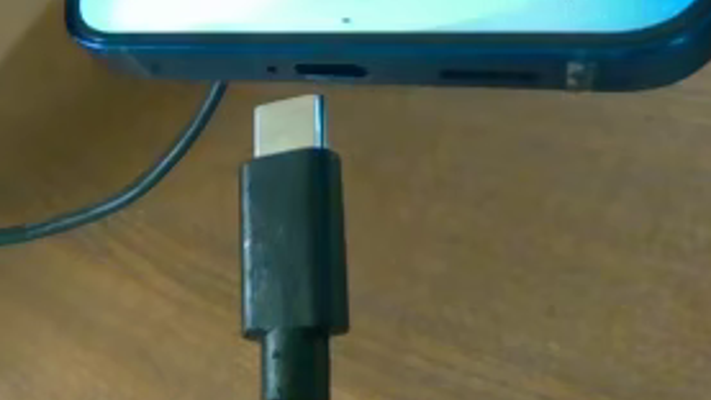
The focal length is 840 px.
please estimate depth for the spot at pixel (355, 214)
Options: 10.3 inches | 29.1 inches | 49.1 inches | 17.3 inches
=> 17.3 inches
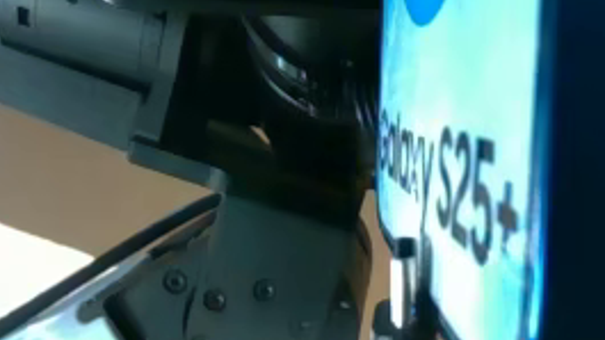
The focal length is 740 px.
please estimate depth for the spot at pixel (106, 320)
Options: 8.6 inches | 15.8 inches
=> 8.6 inches
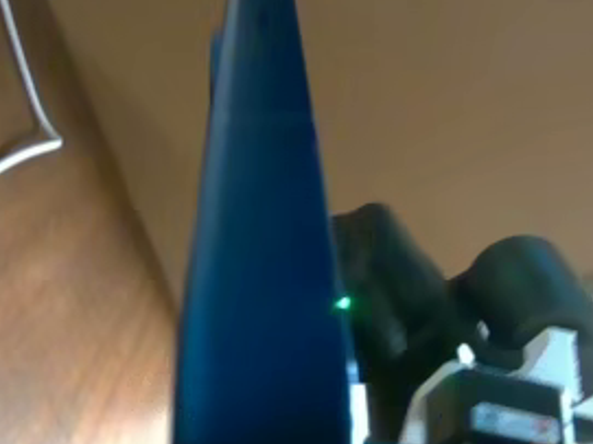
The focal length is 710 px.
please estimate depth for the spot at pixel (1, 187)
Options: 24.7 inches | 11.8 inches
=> 24.7 inches
